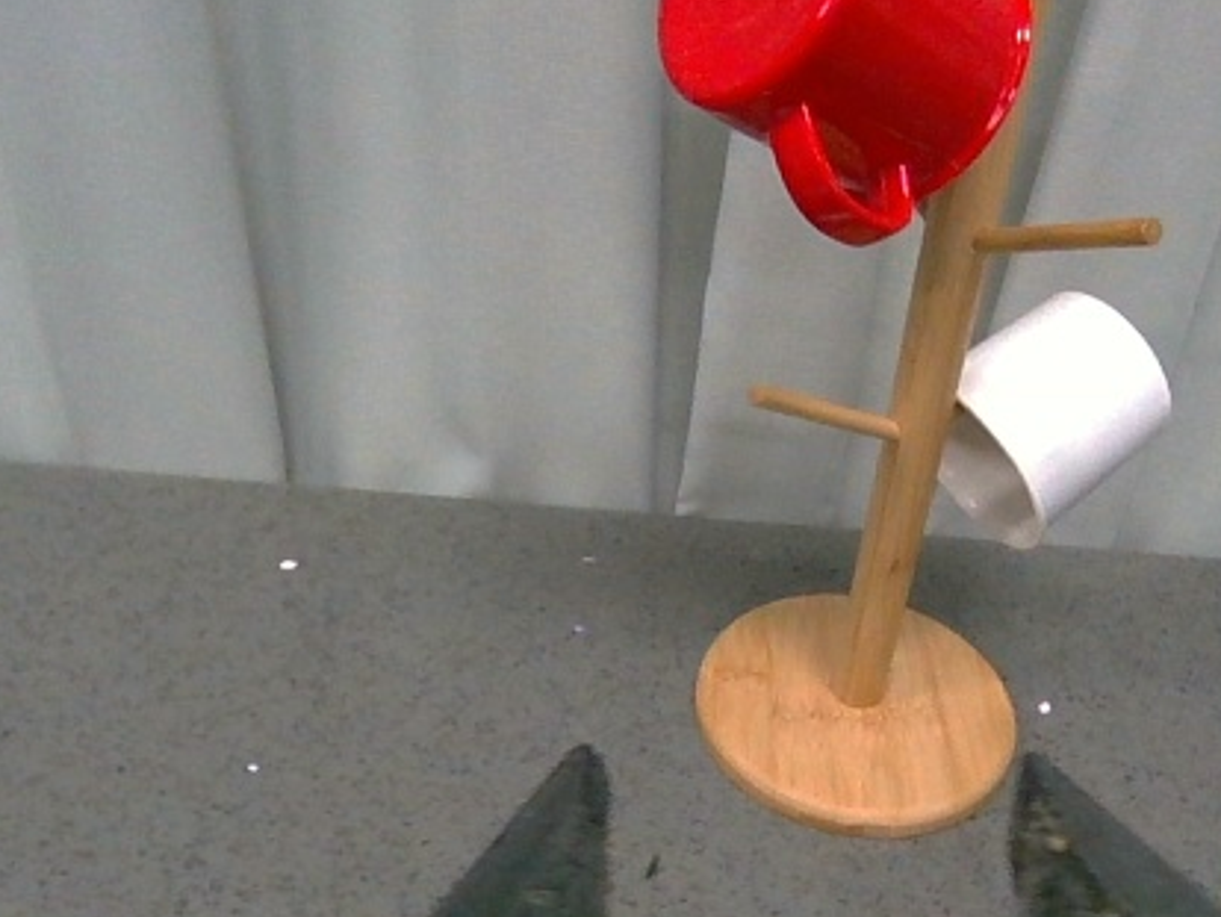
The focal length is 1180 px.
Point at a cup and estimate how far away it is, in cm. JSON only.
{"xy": [1063, 393], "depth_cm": 39.7}
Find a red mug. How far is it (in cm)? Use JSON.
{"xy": [853, 30], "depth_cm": 26.7}
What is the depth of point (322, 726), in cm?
46.0
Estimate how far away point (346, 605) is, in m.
0.52
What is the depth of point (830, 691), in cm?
48.0
